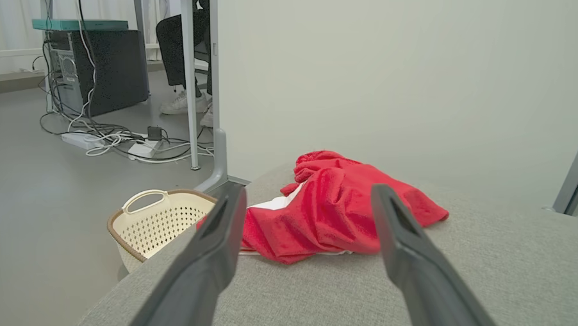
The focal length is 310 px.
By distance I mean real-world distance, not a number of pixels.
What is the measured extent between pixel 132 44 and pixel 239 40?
1.446 metres

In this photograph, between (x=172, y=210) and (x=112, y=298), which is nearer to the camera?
(x=112, y=298)

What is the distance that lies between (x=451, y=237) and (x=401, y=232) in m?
0.311

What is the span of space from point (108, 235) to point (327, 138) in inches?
26.95

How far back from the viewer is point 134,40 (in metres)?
2.053

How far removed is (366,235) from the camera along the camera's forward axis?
0.288 m

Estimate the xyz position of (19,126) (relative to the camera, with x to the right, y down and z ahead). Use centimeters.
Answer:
(-138.8, -19.0, 170.0)

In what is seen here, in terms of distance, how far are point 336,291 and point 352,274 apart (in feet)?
0.083

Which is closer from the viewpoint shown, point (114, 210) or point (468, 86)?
point (468, 86)

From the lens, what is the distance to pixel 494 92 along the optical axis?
2.199ft

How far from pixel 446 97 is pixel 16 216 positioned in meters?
1.275

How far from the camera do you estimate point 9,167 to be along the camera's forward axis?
1.289m

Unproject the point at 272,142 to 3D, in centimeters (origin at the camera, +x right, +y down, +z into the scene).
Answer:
(-4.9, -6.3, 98.5)

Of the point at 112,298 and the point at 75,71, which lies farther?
the point at 75,71

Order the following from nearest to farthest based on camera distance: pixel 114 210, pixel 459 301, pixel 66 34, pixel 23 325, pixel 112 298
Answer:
pixel 459 301 → pixel 112 298 → pixel 23 325 → pixel 114 210 → pixel 66 34

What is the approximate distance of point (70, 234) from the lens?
93.1 centimetres

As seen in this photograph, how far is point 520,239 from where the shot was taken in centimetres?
34.2

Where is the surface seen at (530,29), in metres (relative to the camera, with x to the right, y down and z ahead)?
(0.496, -0.276, 0.604)

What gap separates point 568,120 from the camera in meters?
0.621

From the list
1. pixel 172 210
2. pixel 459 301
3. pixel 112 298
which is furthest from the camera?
pixel 172 210

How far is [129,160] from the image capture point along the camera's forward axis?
4.646ft

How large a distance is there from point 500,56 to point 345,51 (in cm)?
35.1

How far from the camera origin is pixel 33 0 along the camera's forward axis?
2.327 meters
